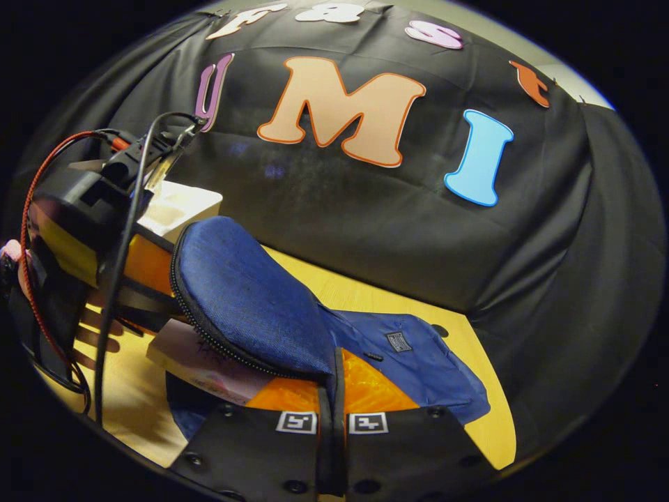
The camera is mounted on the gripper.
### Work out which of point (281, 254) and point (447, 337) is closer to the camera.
point (447, 337)

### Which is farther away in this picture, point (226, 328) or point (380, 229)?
point (380, 229)

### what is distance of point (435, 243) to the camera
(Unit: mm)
550 mm

